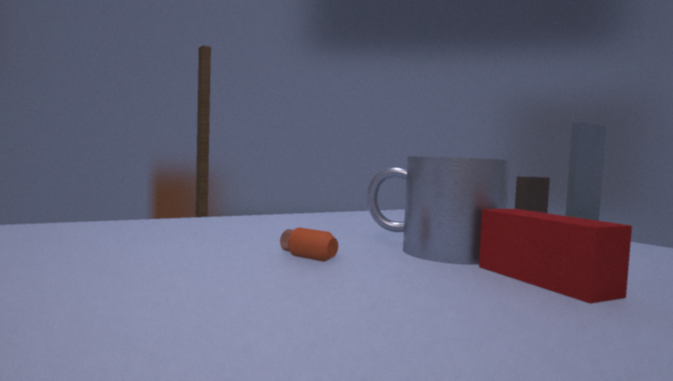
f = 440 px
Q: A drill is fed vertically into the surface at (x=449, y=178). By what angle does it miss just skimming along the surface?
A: Approximately 0°.
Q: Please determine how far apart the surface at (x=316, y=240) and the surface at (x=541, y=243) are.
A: Approximately 161 mm.
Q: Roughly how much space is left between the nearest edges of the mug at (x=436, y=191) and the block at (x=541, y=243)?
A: Approximately 7 mm.
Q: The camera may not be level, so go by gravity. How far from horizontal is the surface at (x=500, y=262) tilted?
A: Approximately 90°.
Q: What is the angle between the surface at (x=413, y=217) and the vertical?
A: Approximately 0°.
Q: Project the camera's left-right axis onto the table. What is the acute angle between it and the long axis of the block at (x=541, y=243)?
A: Approximately 65°.
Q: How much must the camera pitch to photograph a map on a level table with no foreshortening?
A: Approximately 86°.
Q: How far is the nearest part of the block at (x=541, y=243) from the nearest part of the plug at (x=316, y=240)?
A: Approximately 113 mm.
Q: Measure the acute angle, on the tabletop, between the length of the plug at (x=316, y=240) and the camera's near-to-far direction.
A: Approximately 56°.
